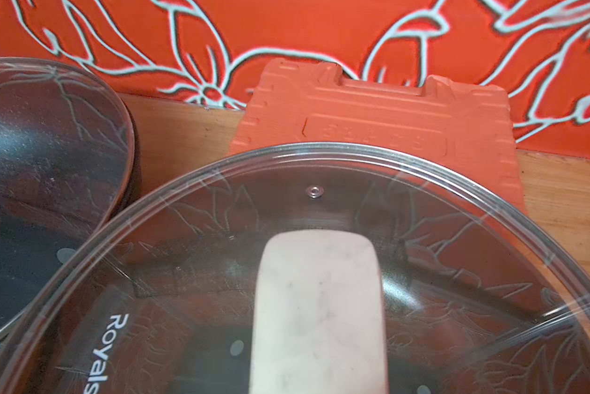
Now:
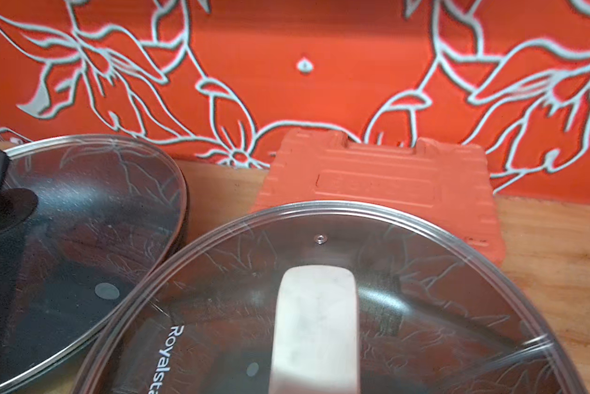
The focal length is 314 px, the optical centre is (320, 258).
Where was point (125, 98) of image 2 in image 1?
[61, 10]
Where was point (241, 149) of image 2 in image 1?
[213, 84]
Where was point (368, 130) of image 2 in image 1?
[368, 63]
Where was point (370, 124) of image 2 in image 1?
[371, 56]
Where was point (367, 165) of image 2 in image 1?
[366, 108]
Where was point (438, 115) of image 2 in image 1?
[455, 45]
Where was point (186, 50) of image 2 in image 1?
out of view
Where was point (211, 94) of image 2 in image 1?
[170, 8]
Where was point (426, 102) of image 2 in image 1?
[442, 28]
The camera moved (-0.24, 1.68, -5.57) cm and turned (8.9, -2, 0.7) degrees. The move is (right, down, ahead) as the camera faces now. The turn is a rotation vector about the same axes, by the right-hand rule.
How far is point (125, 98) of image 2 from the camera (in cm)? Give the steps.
Match in image 1: (61, 10)
Lens distortion: small, but non-square pixels can throw off triangulation
Depth by eye ≈ 48.6 cm
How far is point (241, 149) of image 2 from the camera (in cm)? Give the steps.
Match in image 1: (213, 84)
Lens distortion: small, but non-square pixels can throw off triangulation
Depth by eye ≈ 50.6 cm
